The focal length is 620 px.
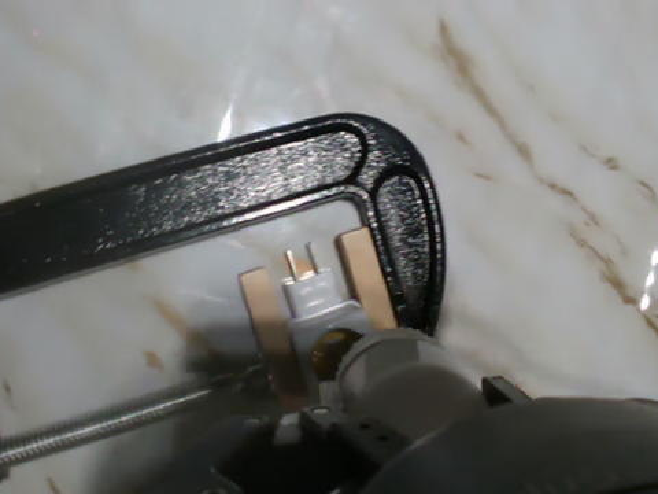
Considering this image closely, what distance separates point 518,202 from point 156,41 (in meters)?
0.220

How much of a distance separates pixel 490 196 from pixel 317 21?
13.8 cm

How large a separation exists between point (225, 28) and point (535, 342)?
24.8cm

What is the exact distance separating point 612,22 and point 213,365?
30.0cm

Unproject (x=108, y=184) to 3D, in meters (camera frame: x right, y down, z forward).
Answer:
(-0.114, -0.032, 0.316)

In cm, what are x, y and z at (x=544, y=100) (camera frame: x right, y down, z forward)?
(12.4, -8.4, 36.3)

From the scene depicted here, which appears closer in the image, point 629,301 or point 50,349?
point 50,349

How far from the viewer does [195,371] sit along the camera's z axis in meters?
0.334

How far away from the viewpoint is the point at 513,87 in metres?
0.360

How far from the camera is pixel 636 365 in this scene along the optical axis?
374 mm

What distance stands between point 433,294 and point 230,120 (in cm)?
14.5

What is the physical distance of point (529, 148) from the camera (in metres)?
0.362

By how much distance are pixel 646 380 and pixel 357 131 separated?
0.226m

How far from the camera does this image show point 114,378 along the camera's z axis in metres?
0.329

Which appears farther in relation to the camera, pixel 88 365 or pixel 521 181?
pixel 521 181

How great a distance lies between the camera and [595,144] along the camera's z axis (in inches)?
14.47

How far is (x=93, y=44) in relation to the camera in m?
0.326

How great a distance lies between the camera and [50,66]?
12.70 inches

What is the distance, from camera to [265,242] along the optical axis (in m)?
0.340

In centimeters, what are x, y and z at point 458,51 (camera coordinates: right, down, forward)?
(7.3, -11.0, 35.5)

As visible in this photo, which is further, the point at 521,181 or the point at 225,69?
the point at 521,181
